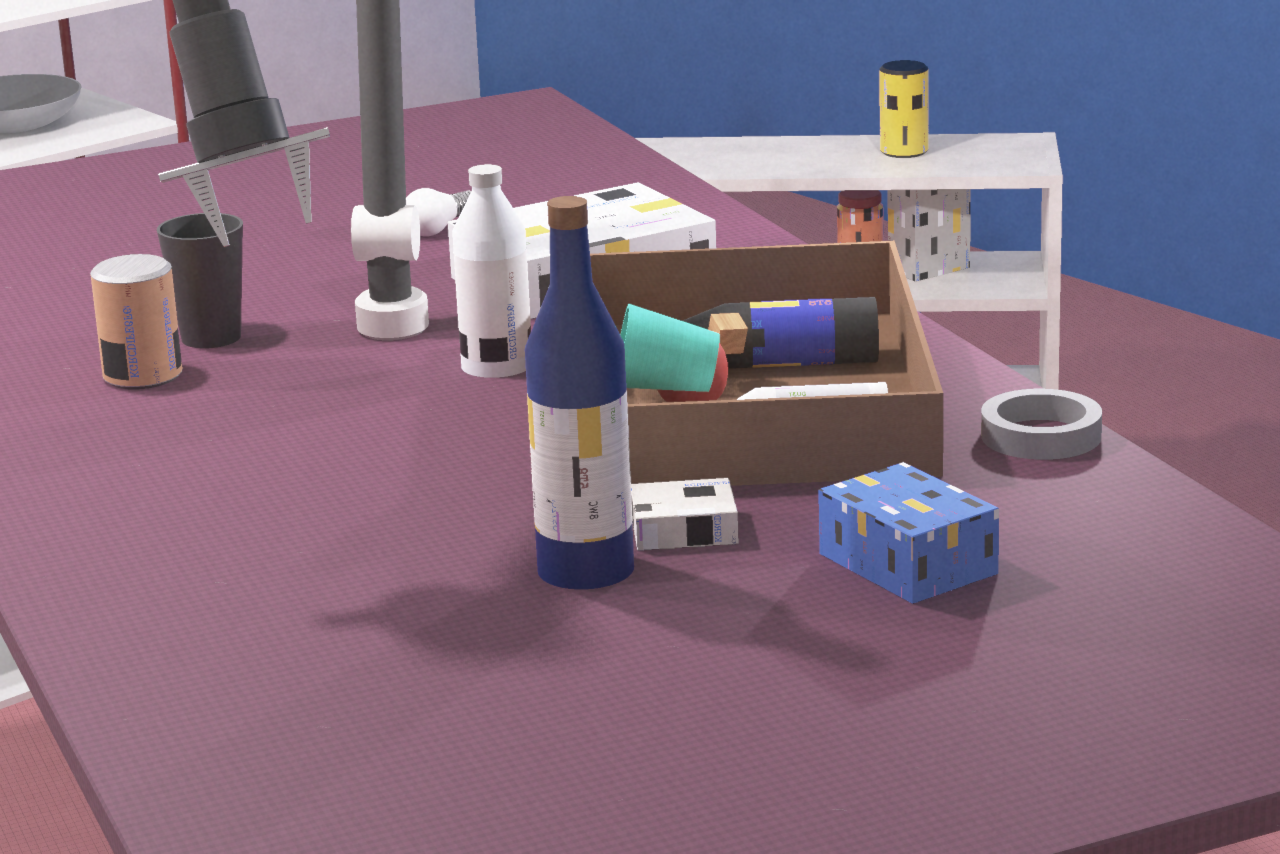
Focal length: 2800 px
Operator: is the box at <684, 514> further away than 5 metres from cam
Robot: no
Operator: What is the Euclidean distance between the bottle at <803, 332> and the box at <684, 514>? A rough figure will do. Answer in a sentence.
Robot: They're about 0.4 metres apart.
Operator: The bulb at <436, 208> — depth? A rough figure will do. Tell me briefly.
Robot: Somewhere near 3.0 metres.
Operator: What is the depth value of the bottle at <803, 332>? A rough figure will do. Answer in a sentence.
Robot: It's roughly 2.5 metres from the lens.
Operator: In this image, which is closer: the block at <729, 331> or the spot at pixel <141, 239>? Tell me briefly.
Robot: The block at <729, 331>, by the look of it.
